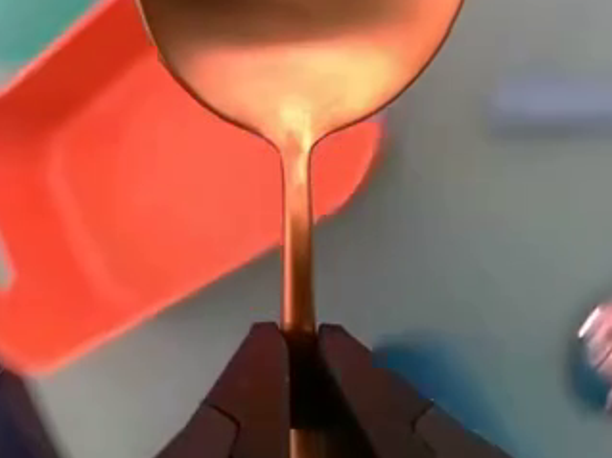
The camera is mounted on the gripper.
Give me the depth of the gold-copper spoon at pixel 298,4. 10.7 cm
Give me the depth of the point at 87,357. 34.9 cm
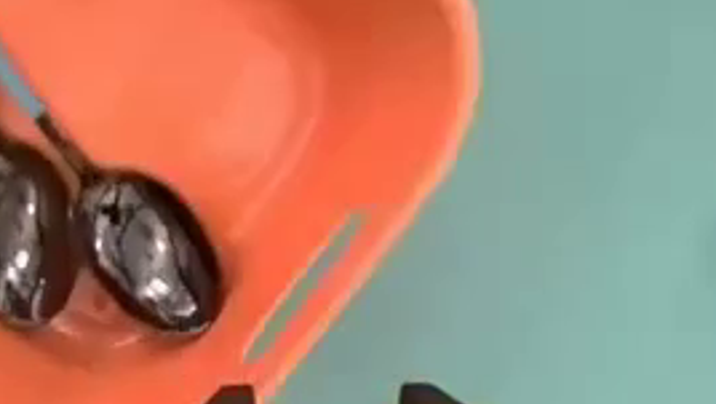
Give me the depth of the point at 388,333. 27.5 cm
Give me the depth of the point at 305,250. 22.7 cm
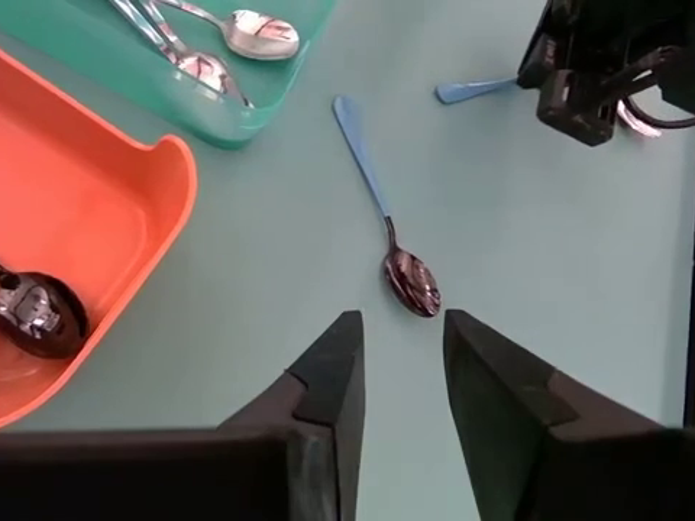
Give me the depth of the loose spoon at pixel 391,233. 33.2 cm
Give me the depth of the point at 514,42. 43.8 cm
